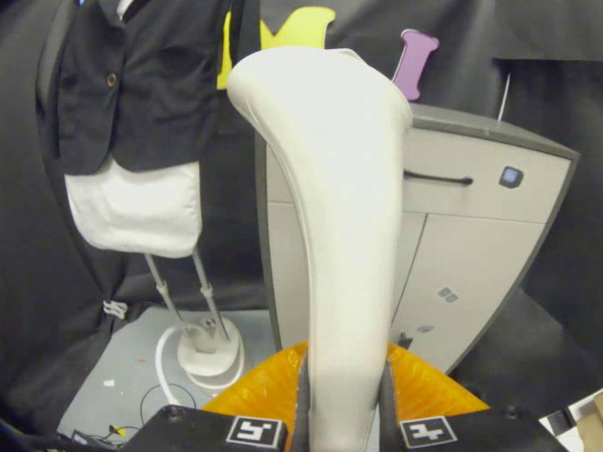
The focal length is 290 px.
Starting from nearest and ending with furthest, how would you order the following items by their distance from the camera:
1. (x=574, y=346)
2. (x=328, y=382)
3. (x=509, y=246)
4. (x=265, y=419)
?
(x=265, y=419)
(x=328, y=382)
(x=509, y=246)
(x=574, y=346)

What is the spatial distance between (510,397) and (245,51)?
1530 millimetres

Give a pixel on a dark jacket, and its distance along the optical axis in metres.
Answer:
(142, 59), 0.371 metres

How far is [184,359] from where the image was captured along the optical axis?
906mm

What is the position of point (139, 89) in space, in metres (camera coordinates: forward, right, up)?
(0.393, -0.294, 0.264)

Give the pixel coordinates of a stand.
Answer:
[206,346]

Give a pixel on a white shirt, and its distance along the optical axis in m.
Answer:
(138, 209), 0.473 m

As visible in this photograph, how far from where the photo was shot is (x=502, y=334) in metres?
0.880

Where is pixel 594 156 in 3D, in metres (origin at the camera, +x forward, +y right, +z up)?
(0.443, 0.744, 0.216)

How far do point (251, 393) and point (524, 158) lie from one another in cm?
49.3

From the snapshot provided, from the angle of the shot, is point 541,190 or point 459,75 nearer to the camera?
point 541,190

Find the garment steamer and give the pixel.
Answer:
[333,241]

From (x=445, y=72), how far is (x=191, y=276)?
1.305m

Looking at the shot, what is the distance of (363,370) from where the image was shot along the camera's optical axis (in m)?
0.106

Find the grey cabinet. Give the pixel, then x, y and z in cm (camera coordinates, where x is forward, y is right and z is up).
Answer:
[478,259], at (47.7, 33.1, -7.4)

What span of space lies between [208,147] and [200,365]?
2.785 feet

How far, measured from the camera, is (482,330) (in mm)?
609

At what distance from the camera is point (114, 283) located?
1263 millimetres

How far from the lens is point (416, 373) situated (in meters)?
0.102

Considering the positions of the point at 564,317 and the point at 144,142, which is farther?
the point at 564,317

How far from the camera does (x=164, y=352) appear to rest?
112.5 centimetres

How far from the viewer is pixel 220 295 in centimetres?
115.7
